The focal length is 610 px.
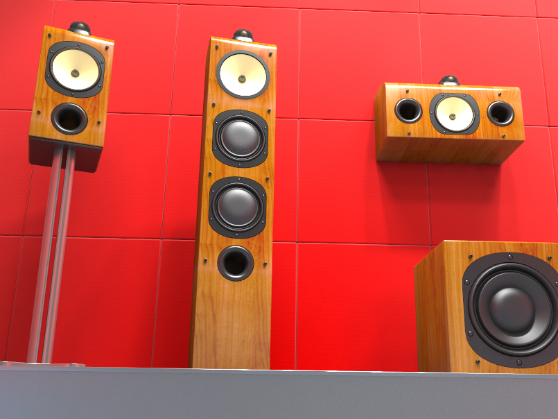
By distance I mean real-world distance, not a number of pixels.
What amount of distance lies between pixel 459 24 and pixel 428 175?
2.27ft

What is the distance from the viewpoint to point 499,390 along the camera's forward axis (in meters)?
1.36

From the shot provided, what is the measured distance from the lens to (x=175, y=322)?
2176 millimetres

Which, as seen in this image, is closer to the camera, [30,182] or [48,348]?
[48,348]

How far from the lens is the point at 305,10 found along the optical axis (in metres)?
2.57

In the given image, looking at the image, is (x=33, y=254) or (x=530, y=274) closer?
(x=530, y=274)

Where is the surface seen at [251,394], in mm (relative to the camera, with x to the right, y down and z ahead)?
(-61, 408, 1351)

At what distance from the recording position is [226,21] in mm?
2543

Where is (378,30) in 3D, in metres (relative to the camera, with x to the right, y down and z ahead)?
(0.41, -0.74, 2.55)

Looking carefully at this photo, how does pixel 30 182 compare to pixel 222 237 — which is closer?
pixel 222 237

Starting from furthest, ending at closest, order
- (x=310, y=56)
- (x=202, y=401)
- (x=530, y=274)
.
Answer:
(x=310, y=56) → (x=530, y=274) → (x=202, y=401)

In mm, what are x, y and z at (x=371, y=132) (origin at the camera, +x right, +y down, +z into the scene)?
(362, -303, 2411)

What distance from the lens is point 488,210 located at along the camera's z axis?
7.62 ft

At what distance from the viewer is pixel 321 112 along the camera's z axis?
243cm

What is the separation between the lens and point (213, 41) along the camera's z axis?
1.87 meters

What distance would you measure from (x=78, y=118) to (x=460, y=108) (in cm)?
130

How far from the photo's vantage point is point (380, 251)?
2.27 m

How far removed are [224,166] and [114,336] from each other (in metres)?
0.81

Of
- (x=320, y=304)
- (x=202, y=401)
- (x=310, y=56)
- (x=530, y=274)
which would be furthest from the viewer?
(x=310, y=56)

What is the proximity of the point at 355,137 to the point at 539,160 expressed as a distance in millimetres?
728

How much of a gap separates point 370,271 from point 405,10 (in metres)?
1.13

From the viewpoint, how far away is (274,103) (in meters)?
1.85

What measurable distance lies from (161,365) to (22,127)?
1060 millimetres
